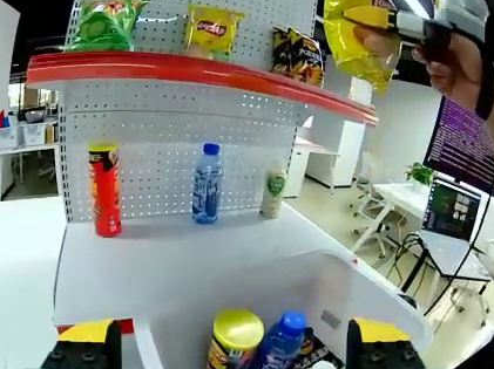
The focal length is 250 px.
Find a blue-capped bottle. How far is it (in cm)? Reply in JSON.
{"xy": [208, 172], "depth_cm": 60.4}
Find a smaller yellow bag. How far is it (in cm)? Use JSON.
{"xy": [210, 28], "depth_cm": 43.0}
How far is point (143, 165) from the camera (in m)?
0.612
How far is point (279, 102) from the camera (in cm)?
70.6
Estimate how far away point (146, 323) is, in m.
0.268
